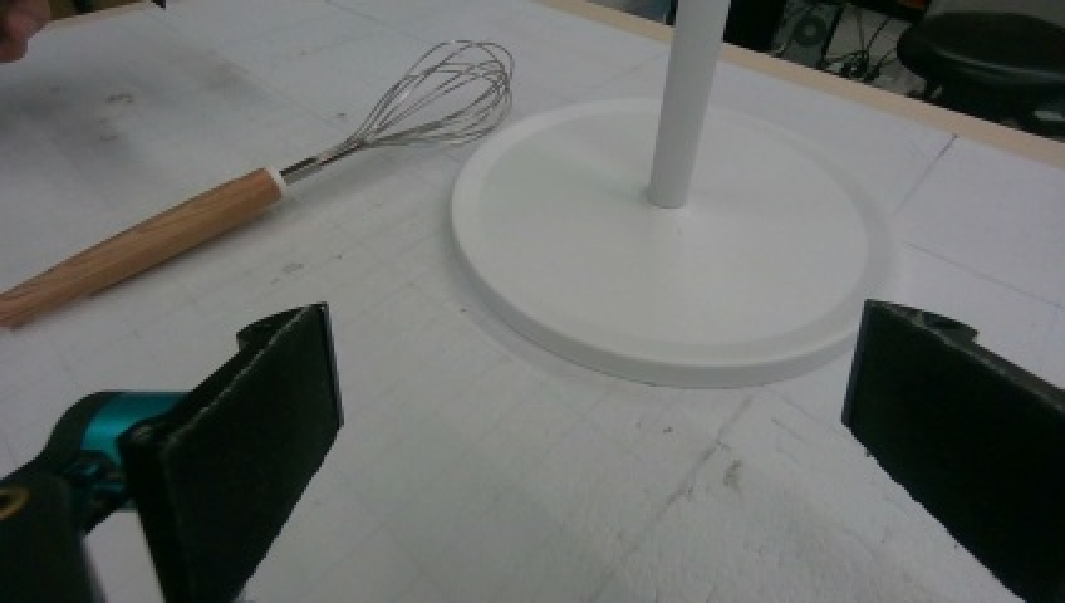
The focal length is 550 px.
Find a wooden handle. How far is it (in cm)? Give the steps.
Location: (232, 204)
Edges: (128, 228), (147, 267)
Size in pixels = √((147 - 128)² + (267 - 228)²) = 43 px
True size ≈ 1.8 cm
Depth = focal length × true size / size in pixels = 550 × 1.8 / 43 = 23.0 cm
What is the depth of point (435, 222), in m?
0.263
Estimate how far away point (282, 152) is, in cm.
31.5
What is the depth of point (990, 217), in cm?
27.5
